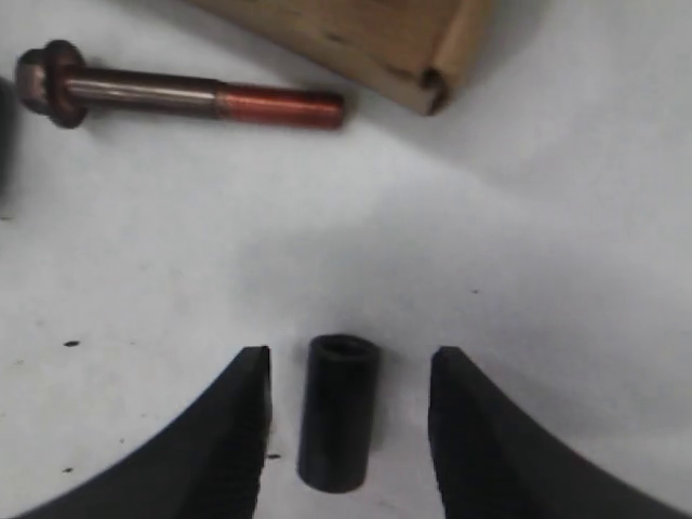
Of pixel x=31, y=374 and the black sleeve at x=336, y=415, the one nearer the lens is the black sleeve at x=336, y=415.
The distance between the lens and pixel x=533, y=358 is 13.7 cm.
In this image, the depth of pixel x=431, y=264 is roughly 13.5 cm.
